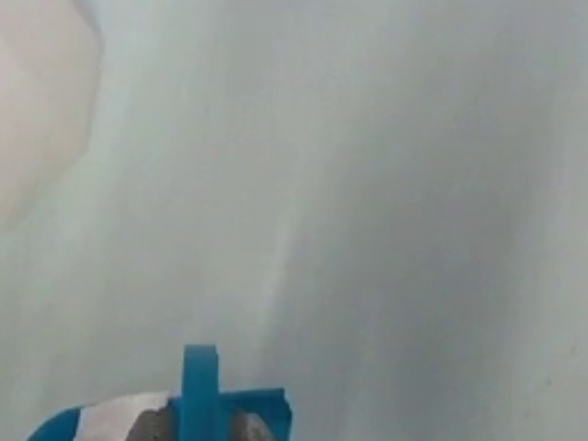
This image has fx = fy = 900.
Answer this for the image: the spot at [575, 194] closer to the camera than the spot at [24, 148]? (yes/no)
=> Yes
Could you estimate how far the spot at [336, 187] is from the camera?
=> The camera is 418 millimetres from the spot at [336, 187].
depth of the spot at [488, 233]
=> That's 383 millimetres.
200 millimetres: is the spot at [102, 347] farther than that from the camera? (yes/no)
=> Yes
